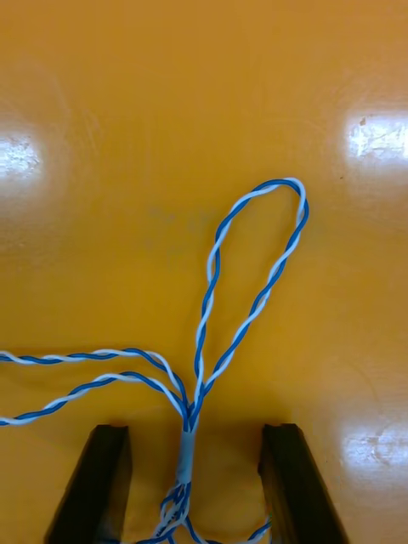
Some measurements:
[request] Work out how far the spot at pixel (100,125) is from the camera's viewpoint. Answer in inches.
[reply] 3.3
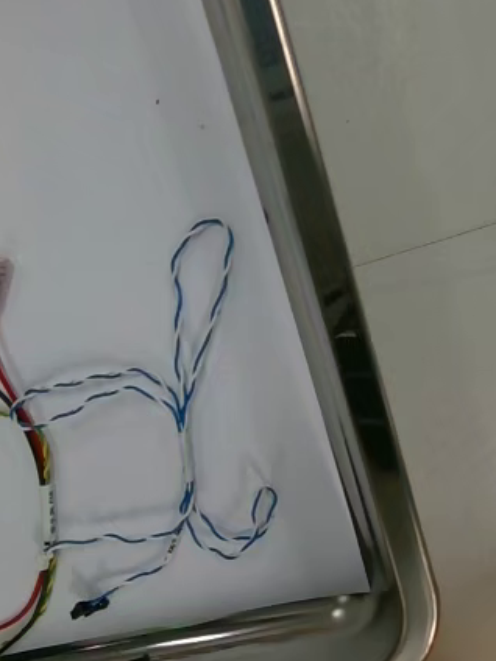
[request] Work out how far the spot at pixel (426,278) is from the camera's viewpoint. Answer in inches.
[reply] 8.0
